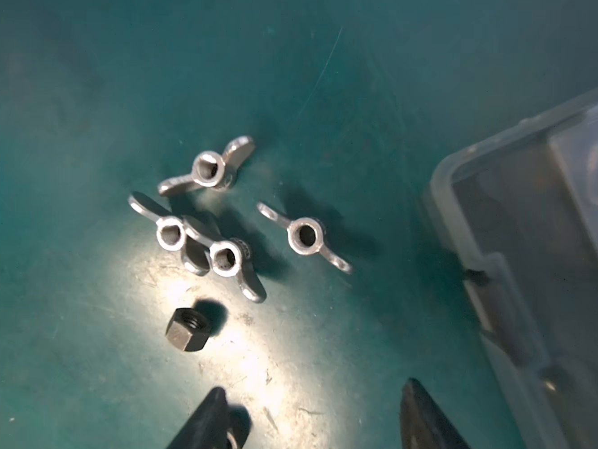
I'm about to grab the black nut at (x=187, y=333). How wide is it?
About 0.8 inches.
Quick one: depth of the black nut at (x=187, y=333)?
About 6.0 inches.
